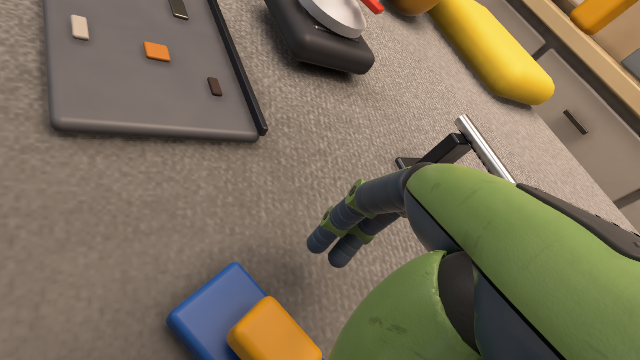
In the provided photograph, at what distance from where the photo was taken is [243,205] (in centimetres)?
25.5

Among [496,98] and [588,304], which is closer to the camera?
[588,304]

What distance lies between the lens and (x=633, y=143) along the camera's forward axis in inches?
49.99

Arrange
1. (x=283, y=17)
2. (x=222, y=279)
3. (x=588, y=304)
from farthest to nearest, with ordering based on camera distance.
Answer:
(x=283, y=17) → (x=222, y=279) → (x=588, y=304)

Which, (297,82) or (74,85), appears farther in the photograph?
(297,82)

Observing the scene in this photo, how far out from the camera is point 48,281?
0.553 ft

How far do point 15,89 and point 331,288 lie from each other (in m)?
0.24

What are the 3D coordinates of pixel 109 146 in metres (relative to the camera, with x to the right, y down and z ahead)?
(-0.135, -0.021, 0.226)

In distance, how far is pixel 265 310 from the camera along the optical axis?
18.1 centimetres

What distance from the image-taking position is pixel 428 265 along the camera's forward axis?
0.262ft

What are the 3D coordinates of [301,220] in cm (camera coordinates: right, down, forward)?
(-1.4, 3.2, 27.6)

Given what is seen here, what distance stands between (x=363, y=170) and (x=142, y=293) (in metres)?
0.23

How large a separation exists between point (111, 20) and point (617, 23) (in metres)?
2.33

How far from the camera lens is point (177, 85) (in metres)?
0.27

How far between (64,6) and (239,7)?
0.20 metres

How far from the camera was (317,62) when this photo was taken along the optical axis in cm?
39.9

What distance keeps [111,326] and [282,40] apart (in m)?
0.36

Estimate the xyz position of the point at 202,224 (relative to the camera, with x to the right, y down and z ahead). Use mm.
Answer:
(-76, 29, 229)

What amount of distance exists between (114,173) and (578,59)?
68.49 inches

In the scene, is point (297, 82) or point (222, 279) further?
point (297, 82)

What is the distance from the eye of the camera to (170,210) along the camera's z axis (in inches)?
8.77

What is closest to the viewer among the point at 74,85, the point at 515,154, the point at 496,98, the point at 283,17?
the point at 74,85

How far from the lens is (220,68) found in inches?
12.31
